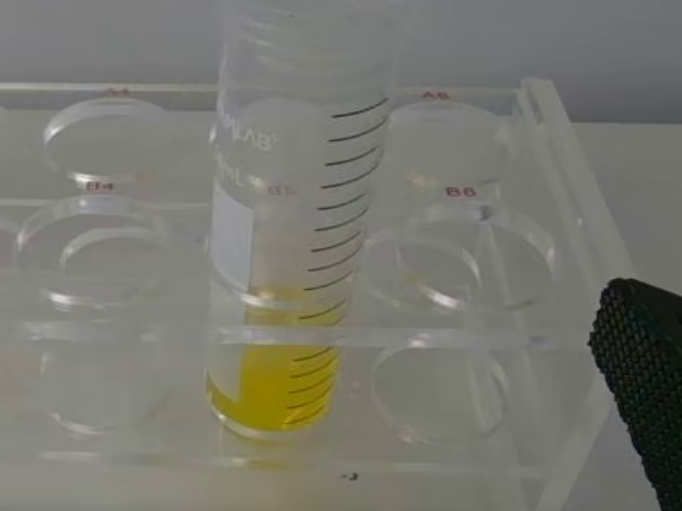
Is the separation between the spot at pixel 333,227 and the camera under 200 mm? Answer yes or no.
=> yes
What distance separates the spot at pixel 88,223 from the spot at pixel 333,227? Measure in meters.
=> 0.104 m
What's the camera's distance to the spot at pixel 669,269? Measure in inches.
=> 11.9 in
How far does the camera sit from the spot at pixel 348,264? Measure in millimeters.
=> 174 mm
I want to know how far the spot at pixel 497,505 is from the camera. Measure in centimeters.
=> 22.6 cm
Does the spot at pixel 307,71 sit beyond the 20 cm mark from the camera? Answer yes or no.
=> no
